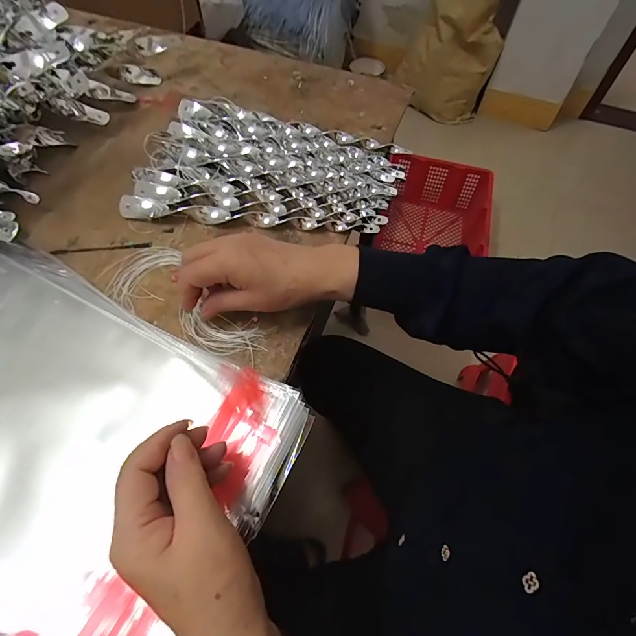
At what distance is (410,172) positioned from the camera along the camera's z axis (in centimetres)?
134.4

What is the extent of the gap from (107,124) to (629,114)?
2.315m

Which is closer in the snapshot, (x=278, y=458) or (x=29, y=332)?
(x=278, y=458)

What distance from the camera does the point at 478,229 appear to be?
1382mm

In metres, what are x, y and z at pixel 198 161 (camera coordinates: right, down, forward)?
(-0.142, -0.187, 0.455)

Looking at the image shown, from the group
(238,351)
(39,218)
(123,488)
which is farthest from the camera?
(39,218)

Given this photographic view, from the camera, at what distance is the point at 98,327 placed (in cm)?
36.0

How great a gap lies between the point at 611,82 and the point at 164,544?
8.715 ft

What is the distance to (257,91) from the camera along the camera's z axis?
0.563m

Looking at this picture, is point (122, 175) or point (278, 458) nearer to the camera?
point (278, 458)

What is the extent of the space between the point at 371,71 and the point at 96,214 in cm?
172.7

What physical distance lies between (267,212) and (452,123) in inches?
64.29

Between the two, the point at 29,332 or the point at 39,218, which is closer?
the point at 29,332

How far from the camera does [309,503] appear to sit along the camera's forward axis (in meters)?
0.904

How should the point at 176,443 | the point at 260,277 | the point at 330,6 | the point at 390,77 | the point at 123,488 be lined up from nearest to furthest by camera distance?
the point at 123,488 → the point at 176,443 → the point at 260,277 → the point at 330,6 → the point at 390,77

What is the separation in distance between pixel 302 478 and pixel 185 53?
0.879 metres

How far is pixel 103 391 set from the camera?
1.101 feet

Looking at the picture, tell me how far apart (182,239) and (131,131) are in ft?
0.692

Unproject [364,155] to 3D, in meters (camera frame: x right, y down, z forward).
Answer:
(0.059, -0.206, 0.471)

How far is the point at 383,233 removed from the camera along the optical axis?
4.351ft

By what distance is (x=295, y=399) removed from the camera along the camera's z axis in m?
0.334

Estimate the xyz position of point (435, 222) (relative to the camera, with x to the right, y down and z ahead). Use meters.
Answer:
(0.457, -0.368, 1.418)

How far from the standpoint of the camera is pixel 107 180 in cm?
46.9
